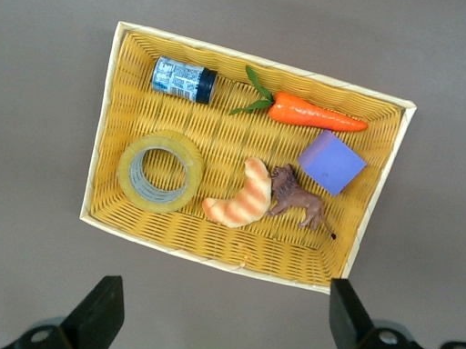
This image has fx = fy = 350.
**Suppose the tape gets towed away from the striped croissant toy. Which side of the tape is at the front, right or left?**
left

**From the camera's view, does putting your hand on the right side of the striped croissant toy and pushing move the striped croissant toy toward the tape?**
yes

